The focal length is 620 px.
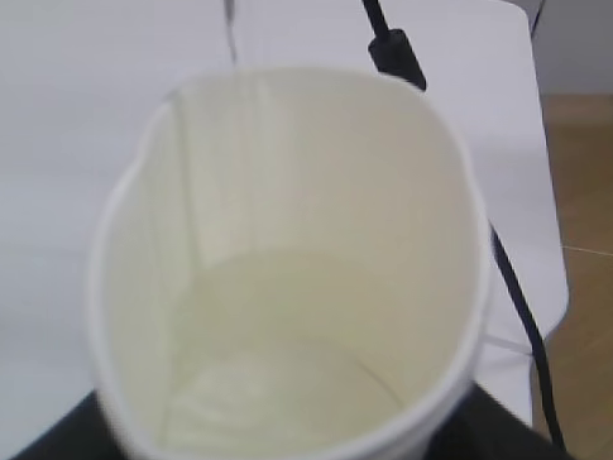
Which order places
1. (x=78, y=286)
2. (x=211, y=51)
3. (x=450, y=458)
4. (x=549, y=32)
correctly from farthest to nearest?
(x=549, y=32) > (x=211, y=51) > (x=78, y=286) > (x=450, y=458)

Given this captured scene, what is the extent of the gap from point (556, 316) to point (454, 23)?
1.136 ft

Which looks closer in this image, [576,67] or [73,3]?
[73,3]

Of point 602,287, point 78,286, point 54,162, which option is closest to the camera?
point 78,286

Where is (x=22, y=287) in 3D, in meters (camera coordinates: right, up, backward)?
(-0.152, -0.031, -0.327)

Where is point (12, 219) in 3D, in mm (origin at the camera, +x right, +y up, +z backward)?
(-176, 6, -366)

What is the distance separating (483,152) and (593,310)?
885 millimetres

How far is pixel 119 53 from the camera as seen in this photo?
52.2 cm

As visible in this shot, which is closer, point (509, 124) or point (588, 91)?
point (509, 124)

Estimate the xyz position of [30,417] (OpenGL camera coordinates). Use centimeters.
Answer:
(-12.2, -8.3, -27.2)

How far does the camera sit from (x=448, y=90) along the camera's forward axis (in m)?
0.49

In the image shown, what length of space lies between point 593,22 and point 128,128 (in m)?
1.42

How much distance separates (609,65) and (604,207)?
0.42 metres

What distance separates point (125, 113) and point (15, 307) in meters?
0.19

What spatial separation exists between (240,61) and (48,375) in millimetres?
309

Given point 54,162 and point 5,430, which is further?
point 54,162

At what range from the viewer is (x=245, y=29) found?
0.54 meters

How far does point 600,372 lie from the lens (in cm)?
109.0

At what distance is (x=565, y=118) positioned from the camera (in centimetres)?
166.2

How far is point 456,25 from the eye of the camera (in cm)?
57.5

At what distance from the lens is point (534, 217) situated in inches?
15.08

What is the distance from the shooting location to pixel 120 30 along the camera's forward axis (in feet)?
1.82

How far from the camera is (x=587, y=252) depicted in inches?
51.25
